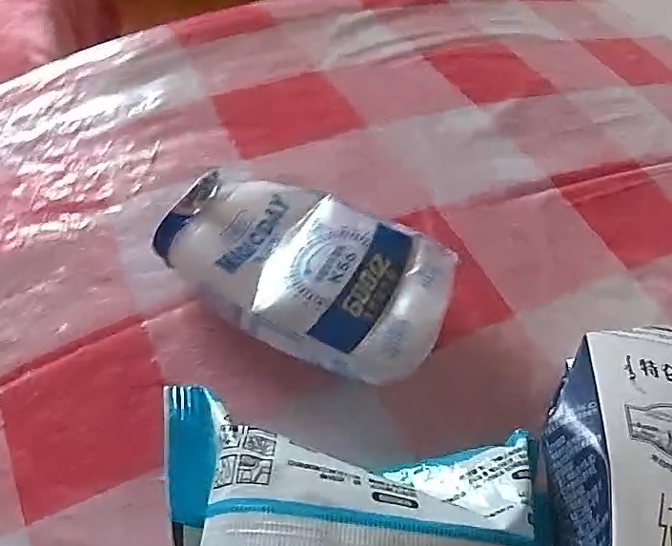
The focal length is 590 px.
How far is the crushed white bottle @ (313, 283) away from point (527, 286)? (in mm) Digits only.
80
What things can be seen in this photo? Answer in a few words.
A bottle, a shiny packet, a printed box-like item and a tablecloth.
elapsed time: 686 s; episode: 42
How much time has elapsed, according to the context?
The elapsed time is 686 s.
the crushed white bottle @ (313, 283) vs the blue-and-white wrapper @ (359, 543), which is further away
crushed white bottle
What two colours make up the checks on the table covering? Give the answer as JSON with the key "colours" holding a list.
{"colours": ["red", "white"]}
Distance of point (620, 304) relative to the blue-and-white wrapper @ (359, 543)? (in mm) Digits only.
142
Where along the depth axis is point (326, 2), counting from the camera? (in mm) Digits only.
343
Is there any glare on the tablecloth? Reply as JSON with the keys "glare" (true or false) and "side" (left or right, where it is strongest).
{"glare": true, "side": "left"}
